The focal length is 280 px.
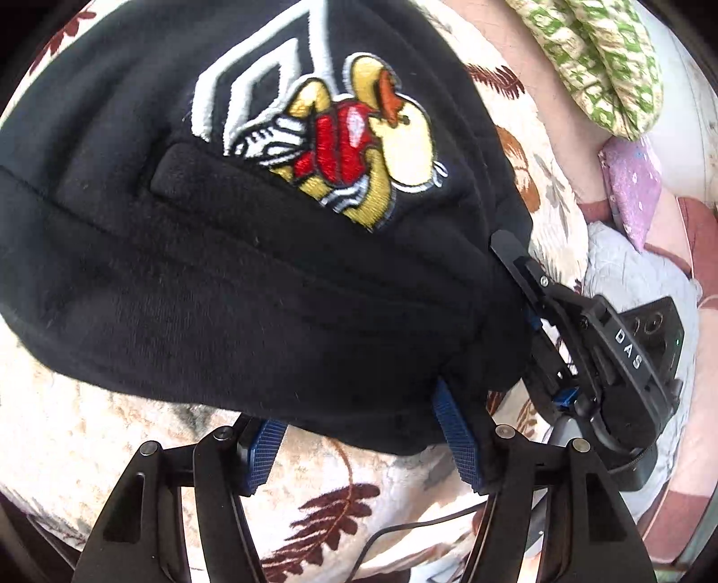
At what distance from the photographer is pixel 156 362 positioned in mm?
61

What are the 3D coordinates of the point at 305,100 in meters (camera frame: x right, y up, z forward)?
(-0.016, 0.058, 0.063)

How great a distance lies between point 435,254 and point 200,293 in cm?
8.4

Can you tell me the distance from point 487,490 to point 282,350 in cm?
7.5

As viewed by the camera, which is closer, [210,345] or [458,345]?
[210,345]

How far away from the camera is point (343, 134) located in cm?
7.3

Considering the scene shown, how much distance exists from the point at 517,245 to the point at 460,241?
50mm

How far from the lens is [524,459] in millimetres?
61

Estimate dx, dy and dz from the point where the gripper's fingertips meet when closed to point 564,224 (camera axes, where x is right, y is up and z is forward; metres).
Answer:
(0.264, 0.139, 0.149)

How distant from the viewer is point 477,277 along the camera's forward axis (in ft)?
0.394

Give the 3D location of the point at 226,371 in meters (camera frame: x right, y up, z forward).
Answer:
(-0.039, -0.019, 0.073)

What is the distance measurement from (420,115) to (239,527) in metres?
0.135

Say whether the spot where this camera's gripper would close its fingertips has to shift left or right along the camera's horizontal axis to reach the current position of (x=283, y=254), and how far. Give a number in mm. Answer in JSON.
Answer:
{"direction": "left", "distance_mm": 22}

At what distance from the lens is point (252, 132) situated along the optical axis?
0.202 ft

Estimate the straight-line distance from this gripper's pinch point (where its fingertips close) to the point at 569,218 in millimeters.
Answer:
371

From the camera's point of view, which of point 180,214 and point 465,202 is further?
point 465,202

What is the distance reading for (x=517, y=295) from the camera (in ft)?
0.451

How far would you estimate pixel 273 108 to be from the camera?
0.197 feet

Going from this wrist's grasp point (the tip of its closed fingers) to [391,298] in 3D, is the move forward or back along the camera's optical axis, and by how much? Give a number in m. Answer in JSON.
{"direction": "back", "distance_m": 0.030}

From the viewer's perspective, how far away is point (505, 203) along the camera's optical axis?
0.142 m

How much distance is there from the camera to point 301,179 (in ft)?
0.247

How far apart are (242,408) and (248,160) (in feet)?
0.245

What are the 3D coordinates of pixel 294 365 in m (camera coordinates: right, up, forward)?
(-0.021, -0.019, 0.084)

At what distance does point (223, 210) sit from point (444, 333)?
9.5 cm

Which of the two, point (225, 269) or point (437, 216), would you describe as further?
point (437, 216)
